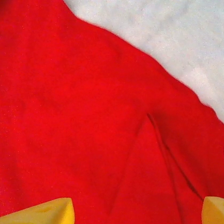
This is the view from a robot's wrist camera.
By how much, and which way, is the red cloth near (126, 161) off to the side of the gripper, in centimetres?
1.1 centimetres to the left

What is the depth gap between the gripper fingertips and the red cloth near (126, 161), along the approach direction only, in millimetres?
128 millimetres

